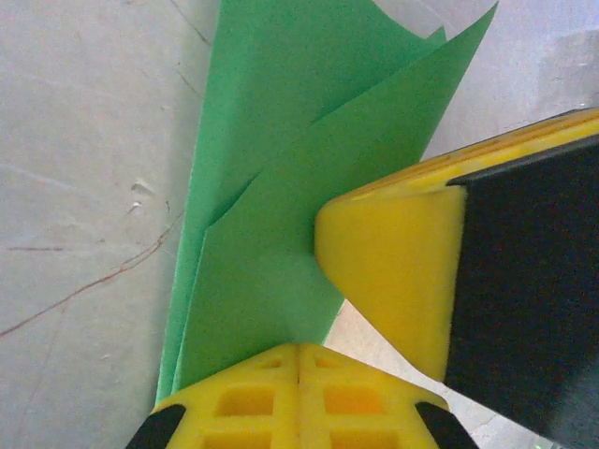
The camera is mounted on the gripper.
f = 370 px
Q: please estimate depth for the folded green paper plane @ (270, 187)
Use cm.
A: 7.7 cm
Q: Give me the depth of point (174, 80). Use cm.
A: 6.5 cm
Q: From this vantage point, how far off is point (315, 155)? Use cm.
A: 8.3 cm
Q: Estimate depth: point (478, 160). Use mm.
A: 62 mm
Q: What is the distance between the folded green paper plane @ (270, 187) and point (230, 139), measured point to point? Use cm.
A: 1.3 cm
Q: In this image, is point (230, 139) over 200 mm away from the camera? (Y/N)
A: N
